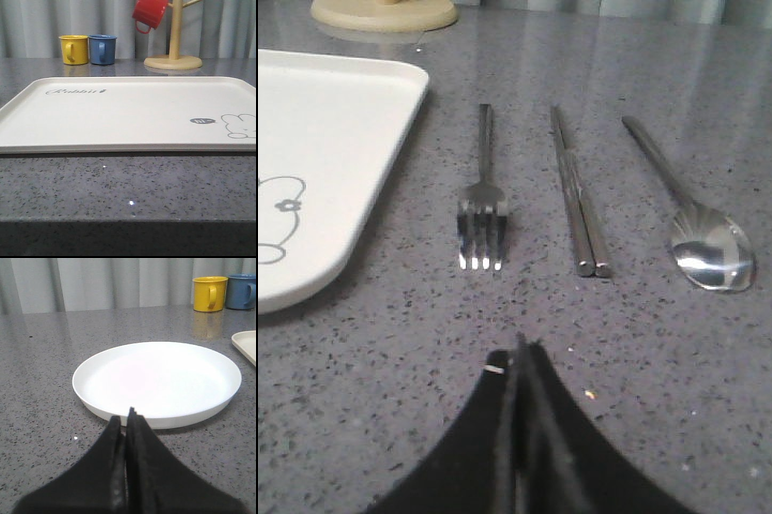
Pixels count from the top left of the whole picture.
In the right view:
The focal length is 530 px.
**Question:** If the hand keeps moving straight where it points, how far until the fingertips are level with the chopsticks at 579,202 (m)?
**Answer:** 0.157 m

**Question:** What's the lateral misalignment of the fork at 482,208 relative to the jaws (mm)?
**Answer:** left by 17 mm

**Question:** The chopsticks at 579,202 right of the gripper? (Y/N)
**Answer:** Y

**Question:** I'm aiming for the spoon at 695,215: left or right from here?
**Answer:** right

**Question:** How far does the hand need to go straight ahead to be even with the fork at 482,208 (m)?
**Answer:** 0.134 m

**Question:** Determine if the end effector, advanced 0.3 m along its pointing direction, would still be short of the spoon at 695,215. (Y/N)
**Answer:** N

